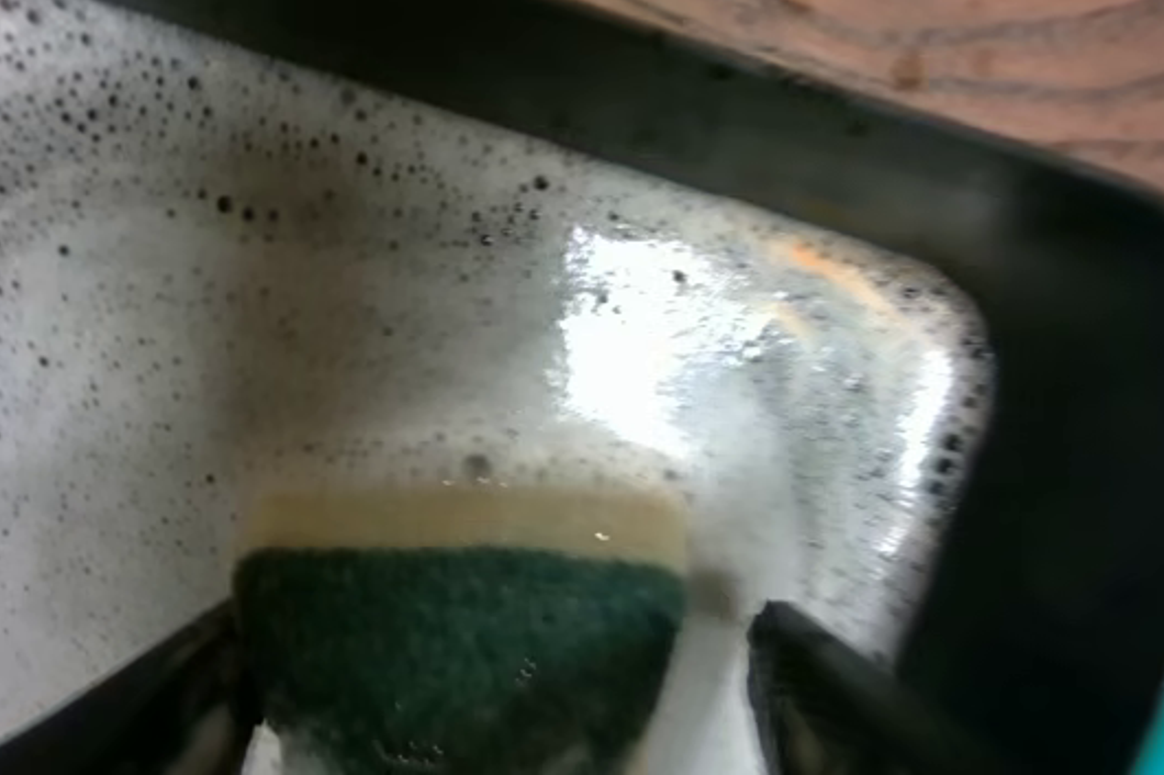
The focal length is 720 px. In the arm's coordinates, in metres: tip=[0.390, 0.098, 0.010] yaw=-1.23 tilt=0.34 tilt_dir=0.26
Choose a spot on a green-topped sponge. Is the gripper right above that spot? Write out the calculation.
Green-topped sponge: at (464, 633)
Spot straight below the gripper: (502, 634)
Gap right in the picture ≈ -0.005 m
Gap up in the picture ≈ 0.004 m
Picture right, in the arm's axes = (cos(yaw), sin(yaw)) = (cos(-1.23), sin(-1.23)) = (0.334, -0.942)
Picture up, in the arm's axes = (-sin(yaw), cos(yaw)) = (0.942, 0.334)
Move = gap right × picture right + gap up × picture up = -0.005 × (0.334, -0.942) + 0.004 × (0.942, 0.334) = (0.002, 0.006) m
Target = tip + move = (0.390, 0.098) + (0.002, 0.006) = (0.392, 0.104) m
Length of the move = √(0.002² + 0.006²) = 0.006 m
Lined up (within 0.02 m)? 0.006 < 0.02, so yes
